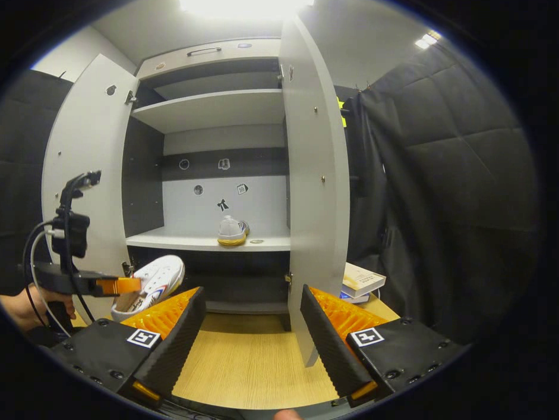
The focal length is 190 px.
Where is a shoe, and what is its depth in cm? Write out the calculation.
Location: (235, 228)
Edges: (219, 227), (245, 238)
Apparent size = sqrt((245 - 219)^2 + (238 - 227)^2) = 28 px
Actual size: about 6.7 cm
Depth = focal length * actual size / apparent size = 190 * 6.7 / 28 = 45.5 cm
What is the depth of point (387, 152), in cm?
79.6
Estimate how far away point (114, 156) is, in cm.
38.8
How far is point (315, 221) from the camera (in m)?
0.238
